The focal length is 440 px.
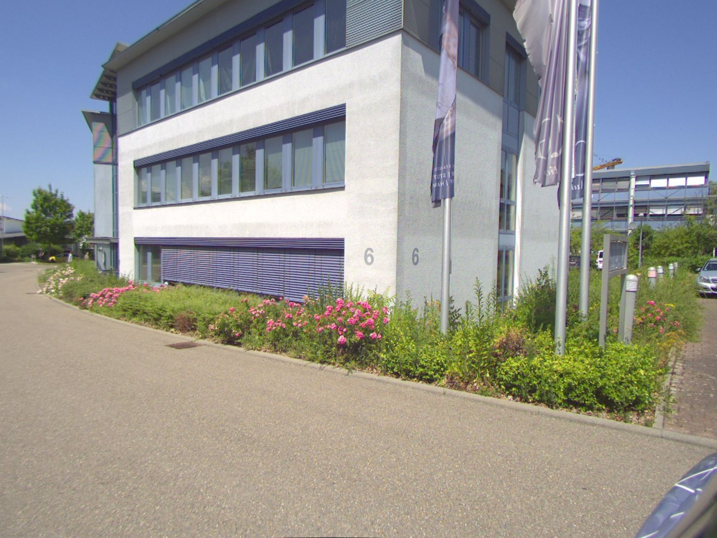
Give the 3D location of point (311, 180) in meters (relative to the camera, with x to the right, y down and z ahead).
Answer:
(-1.31, -2.35, 12.16)

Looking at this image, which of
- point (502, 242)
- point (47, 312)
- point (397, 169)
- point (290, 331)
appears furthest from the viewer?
point (502, 242)

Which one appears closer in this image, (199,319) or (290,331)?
(290,331)

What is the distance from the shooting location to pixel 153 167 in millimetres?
17870

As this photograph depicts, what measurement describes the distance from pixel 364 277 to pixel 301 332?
407 centimetres

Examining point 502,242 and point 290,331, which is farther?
point 502,242

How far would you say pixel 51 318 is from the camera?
10486 mm

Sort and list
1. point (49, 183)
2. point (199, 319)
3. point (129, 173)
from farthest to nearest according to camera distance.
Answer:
point (49, 183) → point (129, 173) → point (199, 319)

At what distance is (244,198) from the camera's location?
1364cm

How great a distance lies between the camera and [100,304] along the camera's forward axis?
11755mm

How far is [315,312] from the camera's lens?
7129mm

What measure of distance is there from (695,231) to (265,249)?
39.9 m

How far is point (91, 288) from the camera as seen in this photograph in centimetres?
1359

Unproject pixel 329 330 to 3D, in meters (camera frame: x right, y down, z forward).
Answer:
(-0.42, 0.84, 6.38)

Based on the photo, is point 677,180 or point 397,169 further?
point 677,180

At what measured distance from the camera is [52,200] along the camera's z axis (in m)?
55.2

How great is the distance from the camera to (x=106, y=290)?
11923 mm

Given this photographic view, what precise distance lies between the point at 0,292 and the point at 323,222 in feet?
48.9

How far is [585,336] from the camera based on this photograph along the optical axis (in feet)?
19.1

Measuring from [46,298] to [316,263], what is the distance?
1055 centimetres

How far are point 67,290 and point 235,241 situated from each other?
599cm

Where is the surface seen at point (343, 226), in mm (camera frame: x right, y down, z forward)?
(-396, -1021, 11116)

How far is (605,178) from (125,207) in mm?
49916
